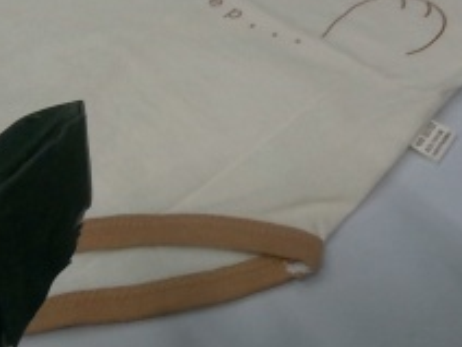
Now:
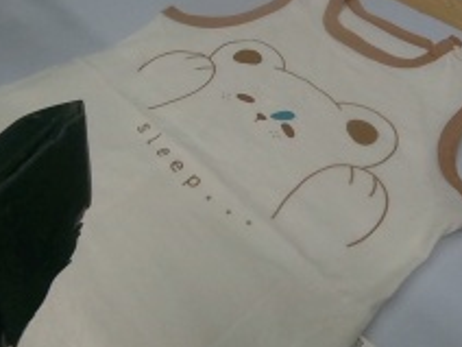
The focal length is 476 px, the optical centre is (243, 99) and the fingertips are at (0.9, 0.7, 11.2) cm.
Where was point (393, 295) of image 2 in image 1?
out of view
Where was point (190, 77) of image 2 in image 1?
out of view
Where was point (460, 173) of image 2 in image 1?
out of view
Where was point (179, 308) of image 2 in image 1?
[231, 107]
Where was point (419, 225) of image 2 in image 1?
out of view
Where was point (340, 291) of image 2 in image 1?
[405, 86]
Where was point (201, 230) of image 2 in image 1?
[247, 49]
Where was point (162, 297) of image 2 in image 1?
[212, 100]
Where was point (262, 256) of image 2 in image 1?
[316, 65]
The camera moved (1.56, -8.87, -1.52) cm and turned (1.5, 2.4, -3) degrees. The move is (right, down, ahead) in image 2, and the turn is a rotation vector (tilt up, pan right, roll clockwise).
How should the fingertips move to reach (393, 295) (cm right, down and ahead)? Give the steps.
Match in image 1: out of view, so can't triangulate
Estimated depth ≈ 22.8 cm
Right of the camera = (x - centre x) × depth / focal length = (393 - 243) × 22.8 / 476 = 7.2 cm
Down from the camera = (y - centre y) × depth / focal length = (295 - 99) × 22.8 / 476 = 9.4 cm
From the fingertips = (right, down, depth) - fingertips = (7.2, 9.4, 22.8) - (0.9, 0.7, 11.2) = (6.3, 8.7, 11.6) cm
Between the fingers? no
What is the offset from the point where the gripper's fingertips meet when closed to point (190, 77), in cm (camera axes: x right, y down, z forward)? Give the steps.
Match in image 1: out of view, so can't triangulate
Estimated depth ≈ 35.3 cm
Right of the camera = (x - centre x) × depth / focal length = (190 - 243) × 35.3 / 476 = -3.9 cm
Down from the camera = (y - centre y) × depth / focal length = (77 - 99) × 35.3 / 476 = -1.6 cm
From the fingertips = (right, down, depth) - fingertips = (-3.9, -1.6, 35.3) - (0.9, 0.7, 11.2) = (-4.8, -2.3, 24.1) cm
Between the fingers? no
